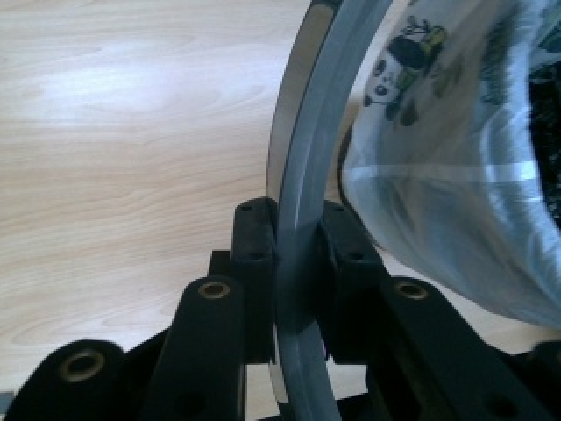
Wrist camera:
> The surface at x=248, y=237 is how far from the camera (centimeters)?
8.8
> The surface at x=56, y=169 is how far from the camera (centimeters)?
37.3
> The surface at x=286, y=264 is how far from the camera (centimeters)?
9.2
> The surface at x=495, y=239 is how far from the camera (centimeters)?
21.0
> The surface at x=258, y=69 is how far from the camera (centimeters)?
42.3
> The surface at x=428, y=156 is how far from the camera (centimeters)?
24.2
